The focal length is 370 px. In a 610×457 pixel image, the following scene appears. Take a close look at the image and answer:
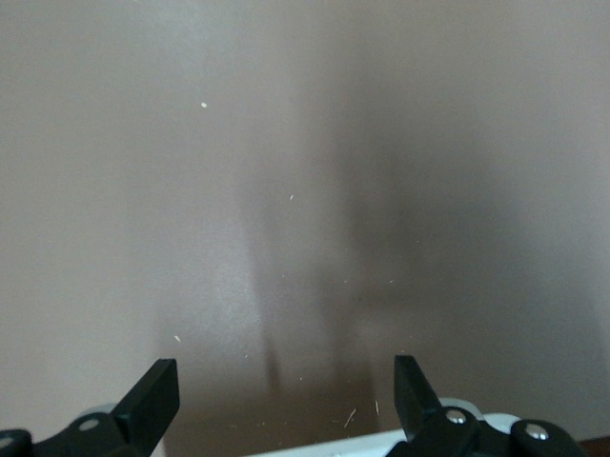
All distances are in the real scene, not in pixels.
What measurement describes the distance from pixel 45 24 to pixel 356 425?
414mm

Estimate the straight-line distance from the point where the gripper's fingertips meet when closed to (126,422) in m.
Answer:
0.068

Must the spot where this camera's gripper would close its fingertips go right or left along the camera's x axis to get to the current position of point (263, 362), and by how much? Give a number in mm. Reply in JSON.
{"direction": "left", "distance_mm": 25}

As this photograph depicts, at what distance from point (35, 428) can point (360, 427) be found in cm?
25.7

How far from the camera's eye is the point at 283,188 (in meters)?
0.298

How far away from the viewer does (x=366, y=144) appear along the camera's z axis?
300 mm

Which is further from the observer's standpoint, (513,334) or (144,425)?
(513,334)

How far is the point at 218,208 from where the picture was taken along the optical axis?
0.298 m

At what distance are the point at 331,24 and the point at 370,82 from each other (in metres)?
0.059

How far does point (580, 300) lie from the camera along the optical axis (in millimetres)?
295

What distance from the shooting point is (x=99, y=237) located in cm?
29.7

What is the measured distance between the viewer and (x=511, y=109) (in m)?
0.301

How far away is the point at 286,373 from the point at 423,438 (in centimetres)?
20.9

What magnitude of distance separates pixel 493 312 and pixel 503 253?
4.8 cm

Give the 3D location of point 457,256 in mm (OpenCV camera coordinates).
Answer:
(121, 19, 296)

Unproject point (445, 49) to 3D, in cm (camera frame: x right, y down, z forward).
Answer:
(11.4, -15.1, 30.3)

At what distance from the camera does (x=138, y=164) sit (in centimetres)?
29.9

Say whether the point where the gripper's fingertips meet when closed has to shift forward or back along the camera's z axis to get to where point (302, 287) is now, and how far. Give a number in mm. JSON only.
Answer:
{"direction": "forward", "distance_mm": 131}

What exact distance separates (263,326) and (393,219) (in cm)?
13.4

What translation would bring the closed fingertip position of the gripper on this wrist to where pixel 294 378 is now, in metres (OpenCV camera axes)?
(-0.001, 0.053, 0.127)

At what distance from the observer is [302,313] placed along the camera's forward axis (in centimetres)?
29.4

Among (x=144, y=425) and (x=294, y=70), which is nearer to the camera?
(x=144, y=425)

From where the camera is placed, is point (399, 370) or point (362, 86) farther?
point (362, 86)

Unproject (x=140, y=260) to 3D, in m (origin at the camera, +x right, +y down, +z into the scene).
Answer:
(-0.135, 0.022, 0.296)

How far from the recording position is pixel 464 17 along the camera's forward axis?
30.5cm
